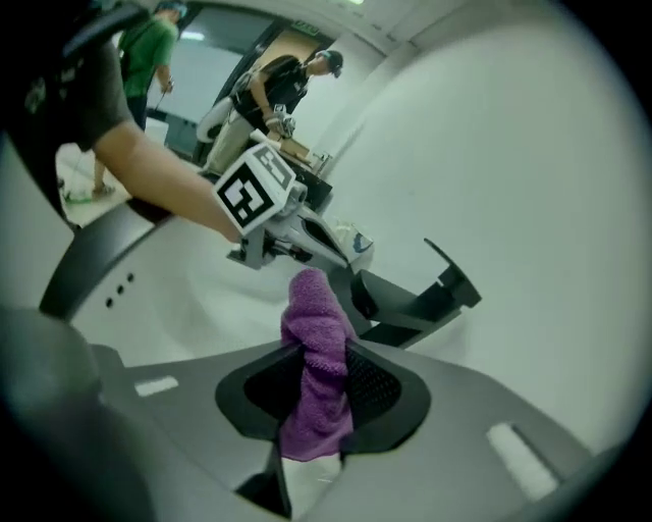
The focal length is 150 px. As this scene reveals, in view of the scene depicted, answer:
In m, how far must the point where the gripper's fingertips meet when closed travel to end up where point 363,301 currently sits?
0.040

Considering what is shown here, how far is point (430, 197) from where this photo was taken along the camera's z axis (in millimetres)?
292

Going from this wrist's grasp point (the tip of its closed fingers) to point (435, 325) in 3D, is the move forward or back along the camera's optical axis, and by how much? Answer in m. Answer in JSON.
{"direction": "forward", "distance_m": 0.036}

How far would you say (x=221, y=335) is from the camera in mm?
223

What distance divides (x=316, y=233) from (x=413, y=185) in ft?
1.022

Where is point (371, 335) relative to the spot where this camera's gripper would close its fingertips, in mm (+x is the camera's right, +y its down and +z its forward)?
(69, 54, 93)

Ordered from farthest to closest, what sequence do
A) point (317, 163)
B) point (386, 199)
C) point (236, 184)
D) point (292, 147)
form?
point (292, 147) > point (317, 163) > point (386, 199) > point (236, 184)

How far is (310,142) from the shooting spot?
1609 mm

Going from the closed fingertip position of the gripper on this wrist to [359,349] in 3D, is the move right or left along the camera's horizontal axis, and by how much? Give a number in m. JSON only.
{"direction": "right", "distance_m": 0.026}

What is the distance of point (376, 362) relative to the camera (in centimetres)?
6.6

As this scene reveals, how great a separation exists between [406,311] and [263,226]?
0.163 metres

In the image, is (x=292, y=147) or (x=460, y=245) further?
(x=292, y=147)

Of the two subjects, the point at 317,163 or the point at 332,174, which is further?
the point at 317,163

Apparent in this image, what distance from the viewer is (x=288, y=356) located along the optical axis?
0.249 feet

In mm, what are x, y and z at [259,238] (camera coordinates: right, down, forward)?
(-78, -25, 167)

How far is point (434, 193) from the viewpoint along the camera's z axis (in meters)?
0.285

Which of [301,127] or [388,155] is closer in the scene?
[388,155]

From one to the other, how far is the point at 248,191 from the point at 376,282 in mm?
146

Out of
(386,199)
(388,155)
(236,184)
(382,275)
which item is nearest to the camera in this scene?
(236,184)

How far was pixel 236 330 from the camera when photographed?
0.797 feet

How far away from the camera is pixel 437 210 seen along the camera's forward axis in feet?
0.876

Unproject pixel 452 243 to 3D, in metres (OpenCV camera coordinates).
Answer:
(0.216, -0.028, 0.220)

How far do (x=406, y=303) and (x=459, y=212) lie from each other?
0.758 feet

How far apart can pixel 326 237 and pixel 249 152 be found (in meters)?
0.148

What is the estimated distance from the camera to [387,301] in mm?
112

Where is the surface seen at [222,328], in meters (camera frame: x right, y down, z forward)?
(-0.188, 0.125, 0.232)
